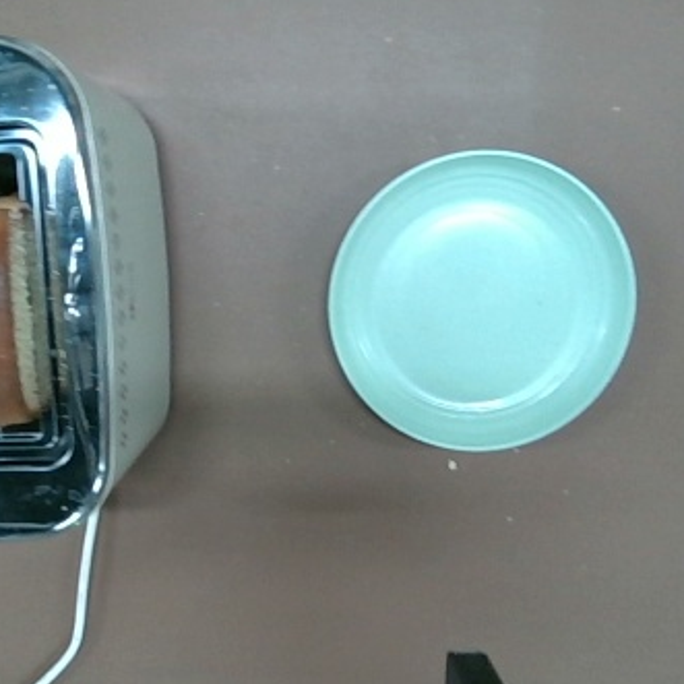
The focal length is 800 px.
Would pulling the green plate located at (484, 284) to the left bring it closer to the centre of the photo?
yes
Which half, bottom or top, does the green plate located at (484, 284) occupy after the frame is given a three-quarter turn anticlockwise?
bottom
